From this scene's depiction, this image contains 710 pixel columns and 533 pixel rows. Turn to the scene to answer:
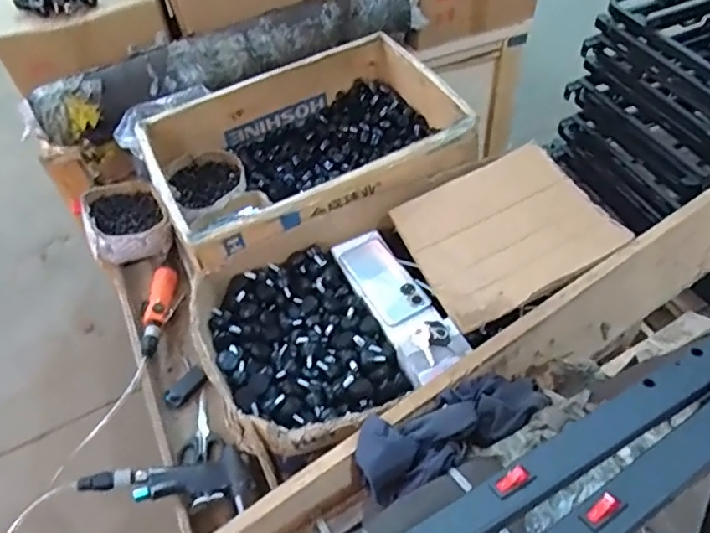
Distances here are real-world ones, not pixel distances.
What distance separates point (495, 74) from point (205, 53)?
0.804 meters

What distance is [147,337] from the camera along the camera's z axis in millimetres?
928

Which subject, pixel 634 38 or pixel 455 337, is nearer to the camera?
pixel 455 337

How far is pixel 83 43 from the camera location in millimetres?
1137

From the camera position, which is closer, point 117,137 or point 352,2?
point 117,137

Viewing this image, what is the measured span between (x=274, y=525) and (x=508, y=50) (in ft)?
4.420

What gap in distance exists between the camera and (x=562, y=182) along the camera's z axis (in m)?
0.837

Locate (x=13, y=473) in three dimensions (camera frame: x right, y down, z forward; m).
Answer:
(-0.927, 0.563, 1.539)

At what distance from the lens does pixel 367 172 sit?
0.885 metres

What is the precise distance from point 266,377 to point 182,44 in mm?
730

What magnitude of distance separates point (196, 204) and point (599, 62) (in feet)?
3.996

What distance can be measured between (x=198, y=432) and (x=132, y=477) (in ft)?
0.393

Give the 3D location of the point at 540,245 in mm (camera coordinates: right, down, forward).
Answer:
(263, -29, 803)

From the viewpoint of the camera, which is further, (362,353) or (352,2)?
(352,2)

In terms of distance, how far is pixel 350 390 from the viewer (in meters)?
0.732

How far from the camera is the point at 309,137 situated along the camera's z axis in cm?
112.7

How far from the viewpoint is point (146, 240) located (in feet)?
3.381

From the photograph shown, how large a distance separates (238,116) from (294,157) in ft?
0.436

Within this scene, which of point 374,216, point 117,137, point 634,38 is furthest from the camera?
point 634,38

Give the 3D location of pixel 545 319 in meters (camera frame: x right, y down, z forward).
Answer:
(0.231, 0.065, 0.687)

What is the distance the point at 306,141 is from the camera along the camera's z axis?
112.4 centimetres

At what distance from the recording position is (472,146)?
93.9 centimetres

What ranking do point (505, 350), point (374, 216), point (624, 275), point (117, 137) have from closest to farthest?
point (505, 350) < point (624, 275) < point (374, 216) < point (117, 137)
